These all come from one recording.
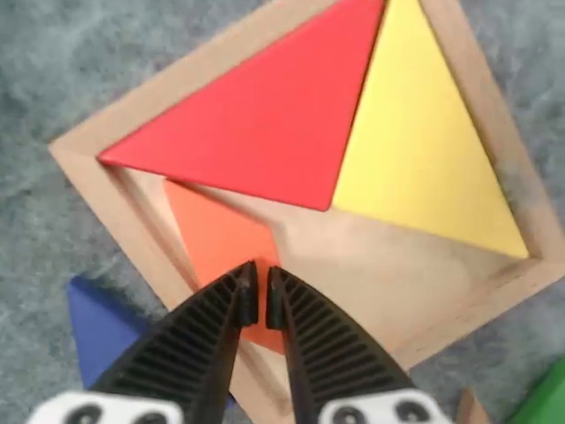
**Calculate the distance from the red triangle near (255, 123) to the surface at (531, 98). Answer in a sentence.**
The distance is about 9.3 cm.

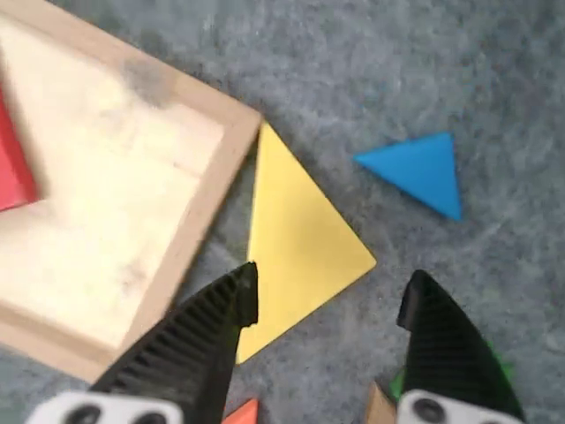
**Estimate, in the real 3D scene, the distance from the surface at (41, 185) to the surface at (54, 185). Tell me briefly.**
approx 1.3 cm

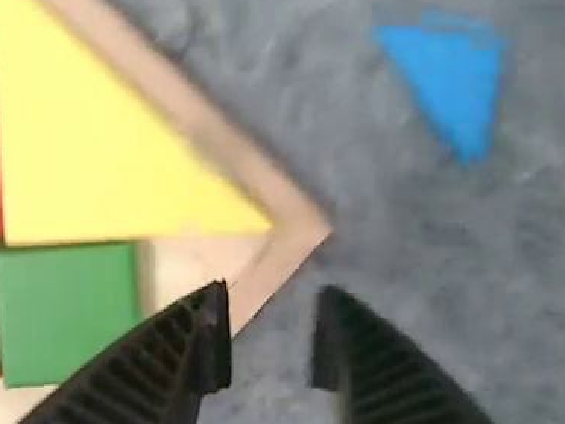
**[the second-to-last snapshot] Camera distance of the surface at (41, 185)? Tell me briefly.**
Around 39.5 cm.

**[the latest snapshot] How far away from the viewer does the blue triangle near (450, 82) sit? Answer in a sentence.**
The camera is 18.5 cm from the blue triangle near (450, 82).

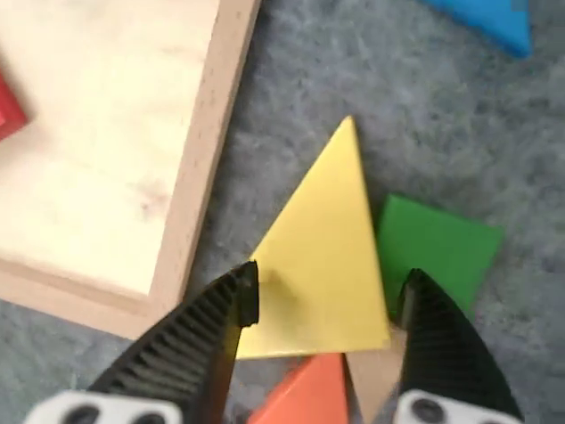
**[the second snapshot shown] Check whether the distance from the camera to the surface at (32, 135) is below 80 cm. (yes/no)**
Yes

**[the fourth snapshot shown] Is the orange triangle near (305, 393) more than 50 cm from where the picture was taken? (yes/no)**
No

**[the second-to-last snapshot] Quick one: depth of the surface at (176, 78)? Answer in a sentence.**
The camera is 17.6 cm from the surface at (176, 78).

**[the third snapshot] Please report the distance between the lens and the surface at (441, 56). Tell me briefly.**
Depth: 18.5 cm.

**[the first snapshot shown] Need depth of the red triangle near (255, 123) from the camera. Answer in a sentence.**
The depth is 12.2 cm.

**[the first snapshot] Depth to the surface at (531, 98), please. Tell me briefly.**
Maybe 13.5 cm.

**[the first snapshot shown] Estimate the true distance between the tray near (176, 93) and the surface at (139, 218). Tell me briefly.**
Close to 4.0 cm.

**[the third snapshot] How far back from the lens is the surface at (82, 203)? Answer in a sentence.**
That's 17.8 cm.

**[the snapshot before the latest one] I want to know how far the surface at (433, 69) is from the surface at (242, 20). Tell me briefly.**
About 5.3 cm apart.

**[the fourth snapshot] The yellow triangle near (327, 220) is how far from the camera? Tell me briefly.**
Roughly 25.9 cm.

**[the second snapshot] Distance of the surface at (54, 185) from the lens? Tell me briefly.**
Looks like 39.5 cm.

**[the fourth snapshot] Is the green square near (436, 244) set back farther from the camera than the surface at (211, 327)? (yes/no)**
Yes

